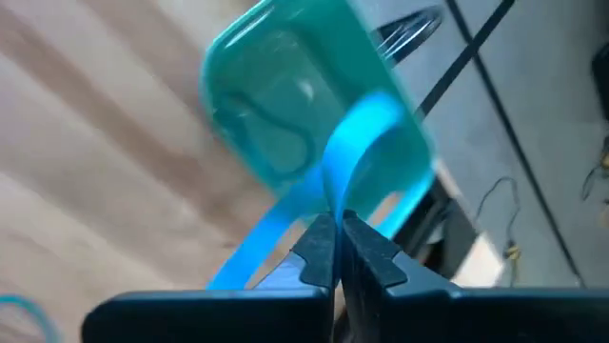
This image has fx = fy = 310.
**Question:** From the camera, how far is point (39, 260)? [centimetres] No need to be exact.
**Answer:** approximately 16 centimetres

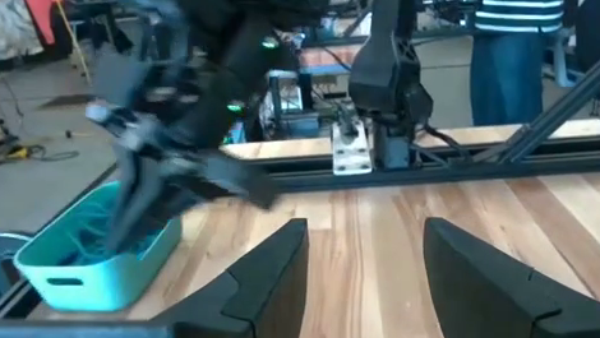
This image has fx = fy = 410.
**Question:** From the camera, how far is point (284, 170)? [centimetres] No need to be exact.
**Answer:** approximately 58 centimetres

